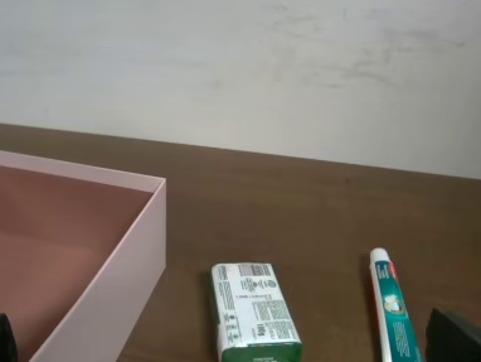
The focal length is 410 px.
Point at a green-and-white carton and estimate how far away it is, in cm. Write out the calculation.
Location: (257, 334)
Endpoints: (217, 319), (287, 312)
Apparent size = sqrt((287 - 217)^2 + (319 - 312)^2) = 70 px
Actual size: about 5.2 cm
Distance from the camera = focal length * actual size / apparent size = 410 * 5.2 / 70 = 30.5 cm
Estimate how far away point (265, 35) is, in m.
0.553
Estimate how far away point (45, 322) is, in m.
0.314
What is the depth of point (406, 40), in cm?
53.1
